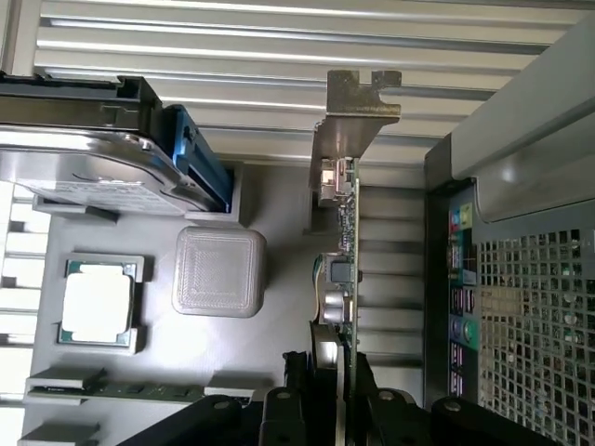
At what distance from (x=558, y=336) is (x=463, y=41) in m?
0.24

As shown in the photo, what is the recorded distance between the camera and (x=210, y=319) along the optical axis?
0.828ft

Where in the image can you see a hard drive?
[85, 176]

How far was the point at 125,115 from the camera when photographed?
0.11 meters

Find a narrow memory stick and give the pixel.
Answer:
[122,388]

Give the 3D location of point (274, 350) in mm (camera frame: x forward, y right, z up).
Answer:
(251, -15, -85)

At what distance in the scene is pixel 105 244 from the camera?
25.7cm

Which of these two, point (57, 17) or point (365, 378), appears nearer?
point (365, 378)

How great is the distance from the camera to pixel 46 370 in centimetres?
24.1

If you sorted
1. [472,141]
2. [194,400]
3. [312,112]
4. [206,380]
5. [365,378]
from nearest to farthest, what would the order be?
[365,378] < [472,141] < [194,400] < [206,380] < [312,112]

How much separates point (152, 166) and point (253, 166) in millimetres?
135

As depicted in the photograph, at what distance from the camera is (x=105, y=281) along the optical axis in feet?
0.79

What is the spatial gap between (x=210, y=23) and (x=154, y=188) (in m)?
0.19

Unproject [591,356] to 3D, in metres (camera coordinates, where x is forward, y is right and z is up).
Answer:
(0.125, 0.102, -0.045)

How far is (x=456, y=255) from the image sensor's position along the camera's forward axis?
23.3cm

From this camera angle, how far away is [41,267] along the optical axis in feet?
0.86

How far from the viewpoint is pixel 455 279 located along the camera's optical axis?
23.5 centimetres

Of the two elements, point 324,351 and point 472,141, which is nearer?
point 324,351

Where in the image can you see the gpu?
(348,232)

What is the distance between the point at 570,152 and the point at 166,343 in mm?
248

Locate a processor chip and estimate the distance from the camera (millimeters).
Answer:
[96,303], 238 millimeters
